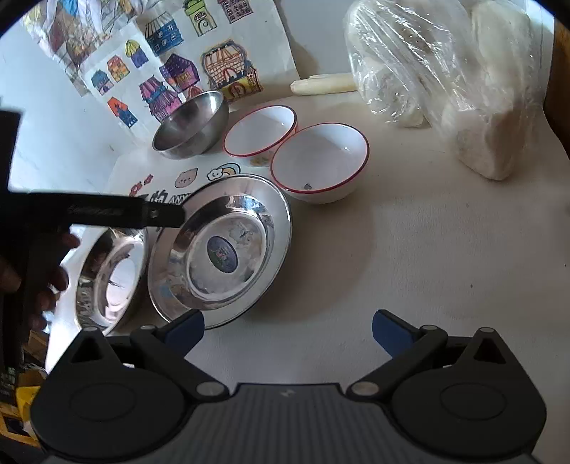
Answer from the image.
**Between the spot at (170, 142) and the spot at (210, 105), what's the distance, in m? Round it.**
0.08

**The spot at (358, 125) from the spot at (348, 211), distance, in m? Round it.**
0.12

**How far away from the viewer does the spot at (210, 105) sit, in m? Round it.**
0.34

